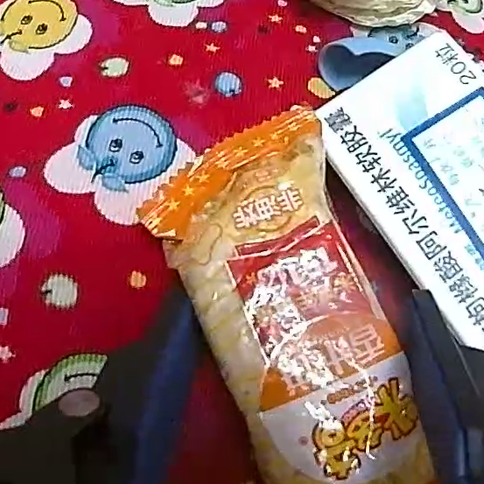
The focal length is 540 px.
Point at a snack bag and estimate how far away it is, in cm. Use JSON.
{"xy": [312, 360], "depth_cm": 10.2}
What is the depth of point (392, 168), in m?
0.134
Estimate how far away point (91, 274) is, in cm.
12.0
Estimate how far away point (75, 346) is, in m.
0.109
